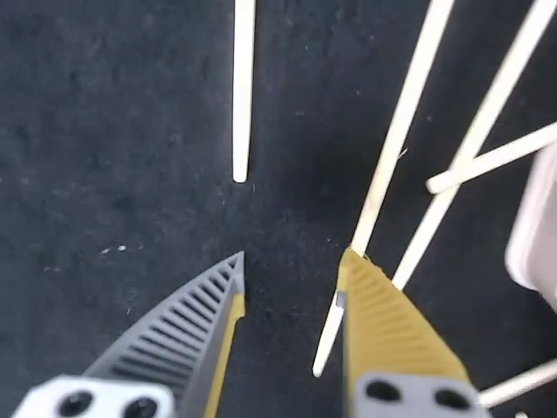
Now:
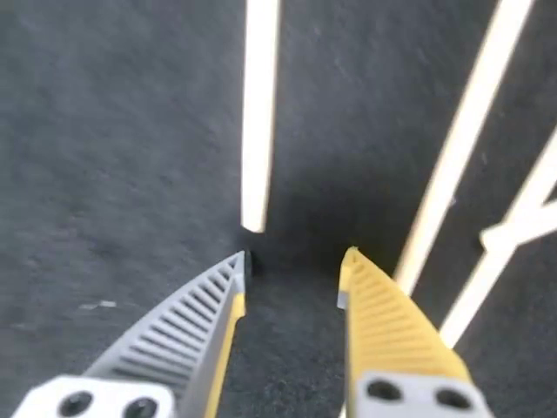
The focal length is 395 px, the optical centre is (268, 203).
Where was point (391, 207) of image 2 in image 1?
[353, 160]
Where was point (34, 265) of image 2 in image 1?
[61, 217]
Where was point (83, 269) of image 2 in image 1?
[101, 219]
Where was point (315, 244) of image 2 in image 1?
[292, 193]
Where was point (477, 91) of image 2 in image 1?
[419, 61]
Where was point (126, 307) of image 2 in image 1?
[139, 251]
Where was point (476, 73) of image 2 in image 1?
[417, 46]
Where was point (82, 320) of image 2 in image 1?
[102, 262]
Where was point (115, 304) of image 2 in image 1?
[129, 248]
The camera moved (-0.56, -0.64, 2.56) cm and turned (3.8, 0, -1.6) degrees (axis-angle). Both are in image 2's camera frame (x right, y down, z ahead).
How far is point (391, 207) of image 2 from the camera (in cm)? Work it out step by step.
In image 1: (353, 160)
Lens distortion: small
Corrected for the turn = (353, 160) rotated by (-3.8, 0, 1.6) degrees = (353, 189)
Disparity in x = 353 - 391 = -38 px
Pixels from centre = 353 - 268 = 85 px
Depth = (focal length · move right - pixels from centre · move ahead) / disparity = (395 · (-0.56) - 85 · 2.56) / (-38) = (-221.2 - 217.6) / (-38) = -438.8 / (-38) = 11.5 cm
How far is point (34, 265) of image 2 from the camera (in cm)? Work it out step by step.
In image 1: (61, 217)
Lens distortion: small
Corrected for the turn = (61, 217) rotated by (-3.8, 0, 1.6) degrees = (59, 238)
Disparity in y = 238 - 265 = -27 px
Pixels from centre = 238 - 203 = 35 px
Depth = (focal length · move down - pixels from centre · move ahead) / disparity = (395 · (-0.64) - 35 · 2.56) / (-27) = (-252.8 - 89.6) / (-27) = -342.4 / (-27) = 12.7 cm
